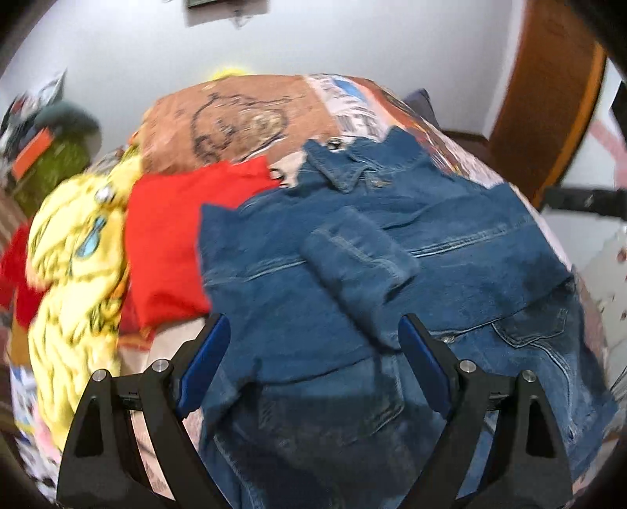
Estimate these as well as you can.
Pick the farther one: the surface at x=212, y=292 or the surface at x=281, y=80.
The surface at x=281, y=80.

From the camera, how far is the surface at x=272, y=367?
0.183 m.

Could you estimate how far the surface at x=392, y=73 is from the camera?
1.148 m.

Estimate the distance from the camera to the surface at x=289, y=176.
0.398 m.

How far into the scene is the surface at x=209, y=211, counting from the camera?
0.253 m.

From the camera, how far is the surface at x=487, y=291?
0.209 m.

